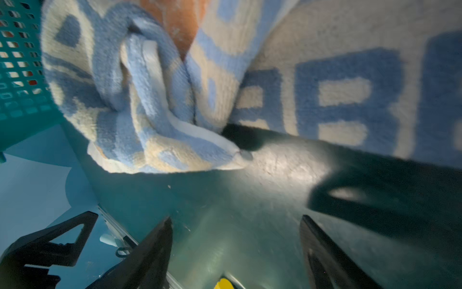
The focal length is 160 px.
Give me the depth of the cloth located at <344, 72>. Answer in inches. Number only.
Answer:
2.6
Is the gripper's aim off the cloth located at <344, 72> by no more than 2 inches? True or false?
Answer:
False
